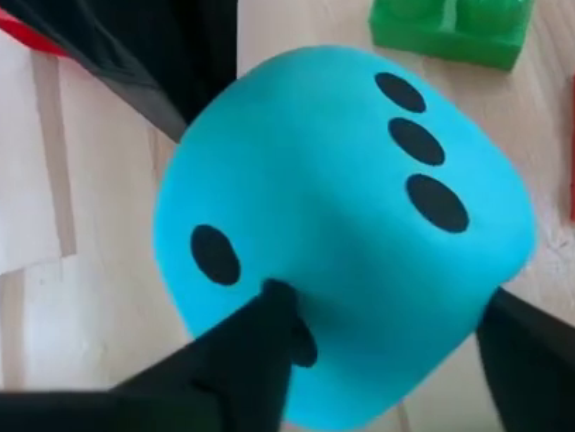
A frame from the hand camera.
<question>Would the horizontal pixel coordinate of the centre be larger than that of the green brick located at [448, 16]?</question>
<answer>No.</answer>
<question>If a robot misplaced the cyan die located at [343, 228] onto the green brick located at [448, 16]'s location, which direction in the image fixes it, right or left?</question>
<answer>Left.</answer>
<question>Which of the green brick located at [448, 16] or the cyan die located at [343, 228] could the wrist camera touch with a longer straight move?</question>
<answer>The green brick.</answer>
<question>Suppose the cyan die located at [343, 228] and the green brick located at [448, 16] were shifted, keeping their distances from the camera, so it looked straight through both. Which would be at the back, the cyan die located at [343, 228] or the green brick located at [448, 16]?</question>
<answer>The green brick.</answer>
